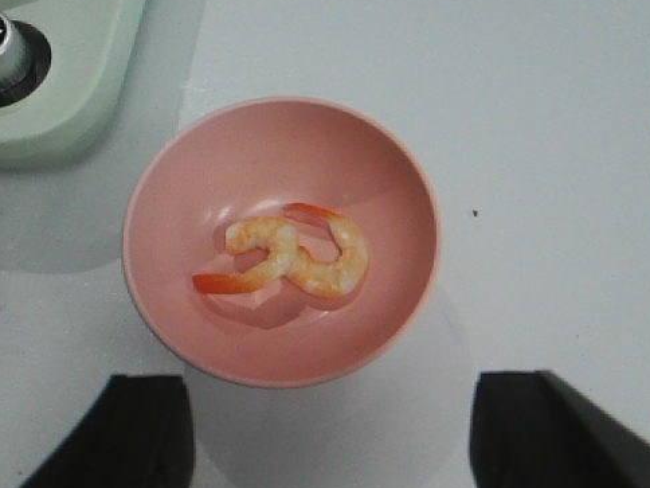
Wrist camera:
1. Could you estimate how far point (x=415, y=299) is from the camera in cm?
27.3 centimetres
2. Estimate the distance from the camera to point (x=30, y=352). I need it in cm.
31.9 centimetres
3. From the camera's point of view, is point (x=18, y=71) or point (x=445, y=66) farther away?
Point (x=445, y=66)
4. From the viewpoint of this shot, is point (x=335, y=430) under 50 centimetres away? Answer yes or no.
Yes
5. From where this photo was taken, how far away is point (x=6, y=293) in cm?
33.1 centimetres
6. What depth would a depth sensor at the camera report for point (x=500, y=67) in cm?
38.9 centimetres
7. what is distance between point (x=6, y=293) and point (x=30, y=352)
I need it in cm.
3.5 centimetres
8. how far point (x=18, y=71) from point (x=445, y=66)
I need it in cm.
22.9 centimetres
